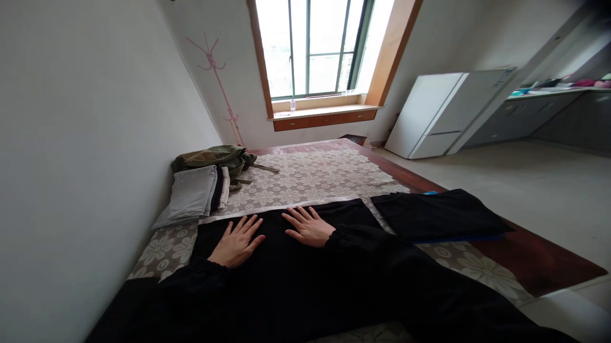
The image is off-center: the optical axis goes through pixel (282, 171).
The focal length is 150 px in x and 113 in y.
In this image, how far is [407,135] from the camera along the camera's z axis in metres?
2.061

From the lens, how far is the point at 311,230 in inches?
15.50

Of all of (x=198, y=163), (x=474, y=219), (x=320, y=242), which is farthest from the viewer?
(x=198, y=163)

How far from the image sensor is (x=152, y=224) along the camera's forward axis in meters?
0.490

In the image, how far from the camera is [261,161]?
84.0cm

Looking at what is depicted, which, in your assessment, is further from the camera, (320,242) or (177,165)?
(177,165)

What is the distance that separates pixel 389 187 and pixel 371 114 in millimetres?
2110

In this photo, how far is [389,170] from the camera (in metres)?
0.686

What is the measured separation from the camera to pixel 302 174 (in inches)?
27.37

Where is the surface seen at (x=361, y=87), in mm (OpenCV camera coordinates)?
(1192, -1691, 2257)

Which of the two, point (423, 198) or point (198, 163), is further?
point (198, 163)

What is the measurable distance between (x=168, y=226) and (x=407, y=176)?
0.963 metres

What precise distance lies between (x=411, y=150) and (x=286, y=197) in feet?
7.882

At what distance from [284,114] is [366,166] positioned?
1684 mm

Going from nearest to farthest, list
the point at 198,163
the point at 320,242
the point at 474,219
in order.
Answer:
the point at 320,242, the point at 474,219, the point at 198,163

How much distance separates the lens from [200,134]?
55.02 inches

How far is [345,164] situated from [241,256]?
2.143 feet

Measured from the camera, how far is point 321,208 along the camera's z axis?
49.3 cm

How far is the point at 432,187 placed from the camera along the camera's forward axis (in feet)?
1.884

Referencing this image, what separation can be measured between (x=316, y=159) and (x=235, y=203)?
1.645 ft

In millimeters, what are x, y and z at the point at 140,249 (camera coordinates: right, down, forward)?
(-419, 308, 441)

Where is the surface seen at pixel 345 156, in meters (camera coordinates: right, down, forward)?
(0.353, -0.112, 0.836)
